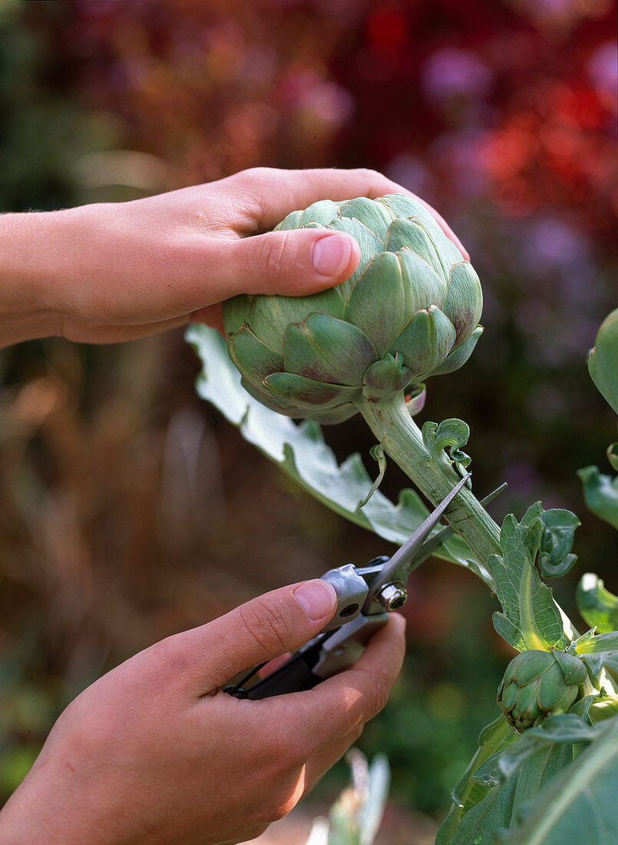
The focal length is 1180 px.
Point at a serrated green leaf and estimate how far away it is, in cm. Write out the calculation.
Pixel: (309, 455)
Edge pixels: (185, 336), (489, 581)
Apparent size = √((489 - 185)² + (581 - 336)²) = 390 px
True size ≈ 15.0 cm
Depth = focal length × true size / apparent size = 1180 × 15.0 / 390 = 45.4 cm
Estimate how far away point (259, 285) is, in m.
0.388
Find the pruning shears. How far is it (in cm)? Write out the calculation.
Pixel: (354, 611)
Edge pixels: (260, 698), (503, 485)
Apparent size = √((503 - 260)² + (698 - 485)²) = 323 px
True size ≈ 11.4 cm
Depth = focal length × true size / apparent size = 1180 × 11.4 / 323 = 41.6 cm
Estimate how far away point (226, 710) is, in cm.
38.2
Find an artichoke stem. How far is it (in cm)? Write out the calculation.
Pixel: (431, 472)
Edge pixels: (363, 396), (498, 554)
Apparent size = √((498 - 363)² + (554 - 396)²) = 208 px
True size ≈ 6.6 cm
Depth = focal length × true size / apparent size = 1180 × 6.6 / 208 = 37.4 cm
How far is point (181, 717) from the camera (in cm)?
37.7
